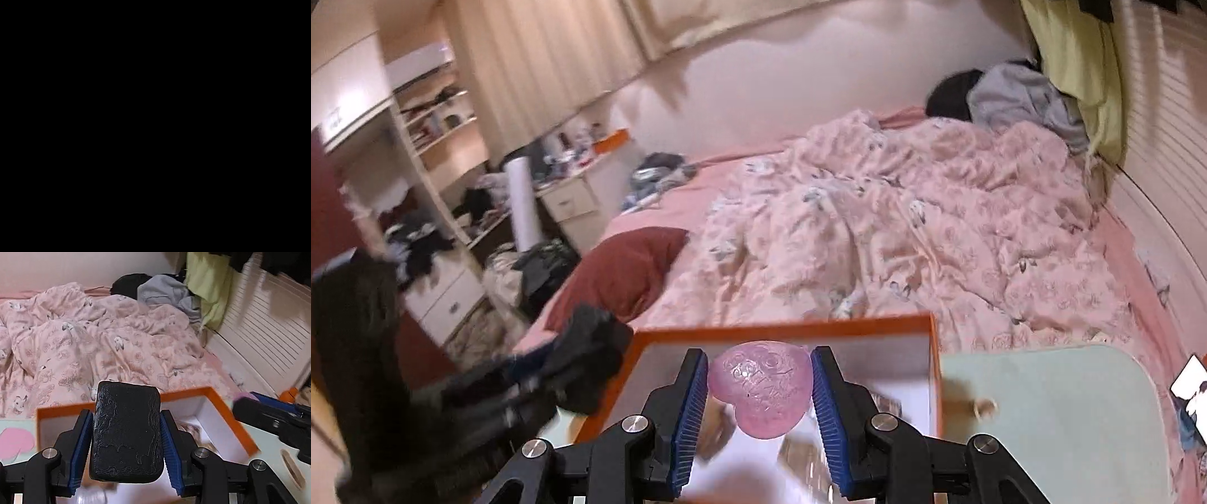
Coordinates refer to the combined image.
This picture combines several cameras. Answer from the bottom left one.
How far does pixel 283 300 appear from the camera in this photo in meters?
0.680

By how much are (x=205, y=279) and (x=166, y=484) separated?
1010 mm

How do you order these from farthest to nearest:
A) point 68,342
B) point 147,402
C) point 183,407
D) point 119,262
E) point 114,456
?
point 119,262 → point 68,342 → point 183,407 → point 147,402 → point 114,456

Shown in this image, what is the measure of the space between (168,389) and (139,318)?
483mm

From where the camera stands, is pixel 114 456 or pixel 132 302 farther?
pixel 132 302

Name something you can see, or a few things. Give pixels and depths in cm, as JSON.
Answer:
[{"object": "black textured rectangular block", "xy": [126, 433], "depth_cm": 9.9}]

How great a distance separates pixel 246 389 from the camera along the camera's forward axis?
36.16 inches

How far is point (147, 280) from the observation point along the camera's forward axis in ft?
3.923

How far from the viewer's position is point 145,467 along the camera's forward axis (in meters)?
0.093

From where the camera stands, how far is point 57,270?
1.062 metres

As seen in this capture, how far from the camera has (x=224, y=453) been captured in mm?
270

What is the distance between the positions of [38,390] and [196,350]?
77.4 cm

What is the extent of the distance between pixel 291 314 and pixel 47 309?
1.133 meters

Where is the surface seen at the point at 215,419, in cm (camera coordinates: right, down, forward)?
(9.1, 6.2, 28.9)

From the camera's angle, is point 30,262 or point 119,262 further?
point 119,262

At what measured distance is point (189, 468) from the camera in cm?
7.6

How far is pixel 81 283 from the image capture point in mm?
1198

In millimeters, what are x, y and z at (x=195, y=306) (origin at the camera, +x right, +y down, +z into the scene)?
(251, -428, 1135)
